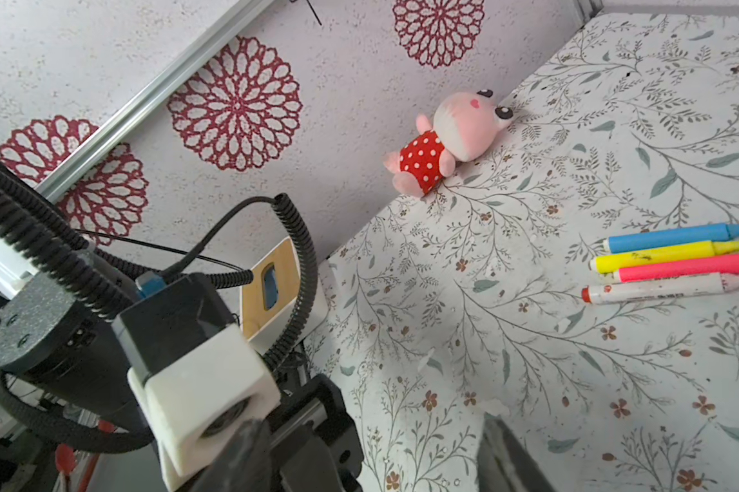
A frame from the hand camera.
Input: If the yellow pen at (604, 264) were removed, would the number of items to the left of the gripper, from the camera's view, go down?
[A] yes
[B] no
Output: [B] no
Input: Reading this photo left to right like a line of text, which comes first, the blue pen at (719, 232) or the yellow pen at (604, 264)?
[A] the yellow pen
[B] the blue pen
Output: [A] the yellow pen
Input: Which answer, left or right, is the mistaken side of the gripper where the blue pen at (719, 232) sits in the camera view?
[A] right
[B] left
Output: [B] left
